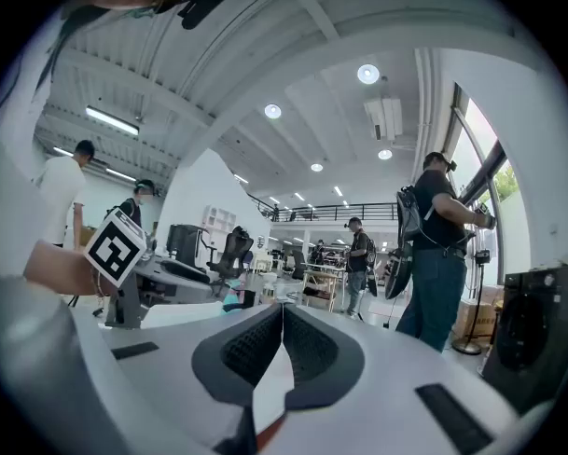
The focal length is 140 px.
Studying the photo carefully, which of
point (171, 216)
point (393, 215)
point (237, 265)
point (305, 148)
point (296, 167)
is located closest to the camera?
point (237, 265)

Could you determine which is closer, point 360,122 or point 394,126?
point 394,126

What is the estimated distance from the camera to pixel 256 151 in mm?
6447

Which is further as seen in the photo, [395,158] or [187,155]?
[395,158]

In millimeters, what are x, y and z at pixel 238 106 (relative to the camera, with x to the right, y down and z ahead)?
(-537, -1416, 1305)

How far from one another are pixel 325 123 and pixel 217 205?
4.848 metres

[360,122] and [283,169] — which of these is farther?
[283,169]

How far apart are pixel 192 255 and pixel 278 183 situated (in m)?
6.715

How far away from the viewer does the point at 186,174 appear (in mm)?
2968

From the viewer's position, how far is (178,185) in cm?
274.6

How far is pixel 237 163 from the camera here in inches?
287.55

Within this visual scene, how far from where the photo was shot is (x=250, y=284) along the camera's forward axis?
323.2 centimetres

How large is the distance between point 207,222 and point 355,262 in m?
3.834

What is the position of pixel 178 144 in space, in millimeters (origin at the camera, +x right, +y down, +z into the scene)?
(-2219, -1750, 2302)

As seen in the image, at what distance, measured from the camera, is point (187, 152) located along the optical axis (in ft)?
7.863

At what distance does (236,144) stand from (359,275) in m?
7.176

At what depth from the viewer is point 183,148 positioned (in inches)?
95.41

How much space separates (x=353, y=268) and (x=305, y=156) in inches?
240.09

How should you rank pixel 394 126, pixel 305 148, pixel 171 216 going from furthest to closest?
1. pixel 305 148
2. pixel 394 126
3. pixel 171 216

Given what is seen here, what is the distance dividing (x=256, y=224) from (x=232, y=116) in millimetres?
4090

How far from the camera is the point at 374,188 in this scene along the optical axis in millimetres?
5692

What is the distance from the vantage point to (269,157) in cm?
673.1

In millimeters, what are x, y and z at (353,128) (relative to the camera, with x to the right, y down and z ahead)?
(2592, -3732, 4274)
